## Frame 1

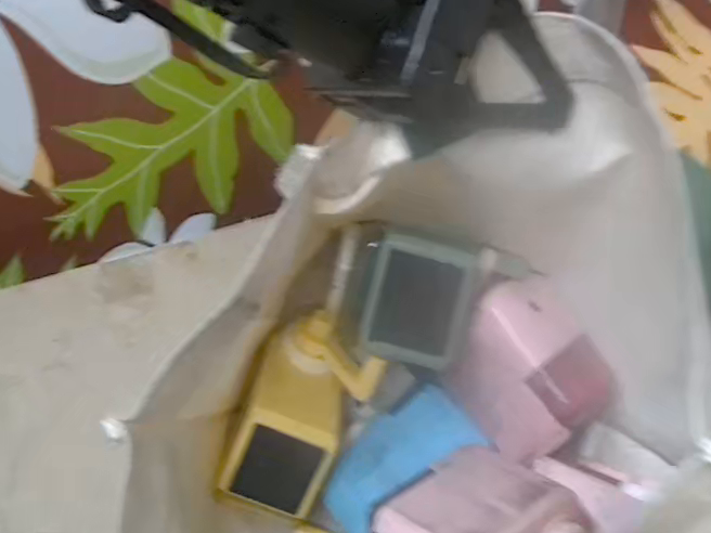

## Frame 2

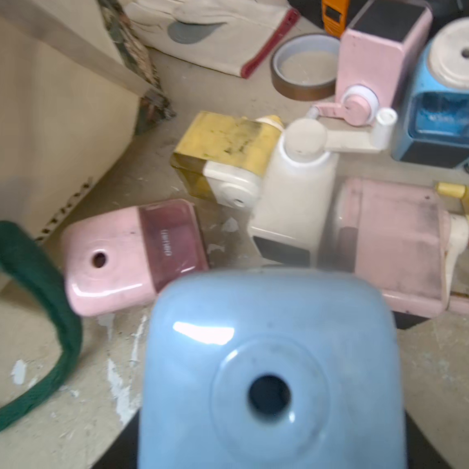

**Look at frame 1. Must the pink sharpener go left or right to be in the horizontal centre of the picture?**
left

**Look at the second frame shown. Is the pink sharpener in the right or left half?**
left

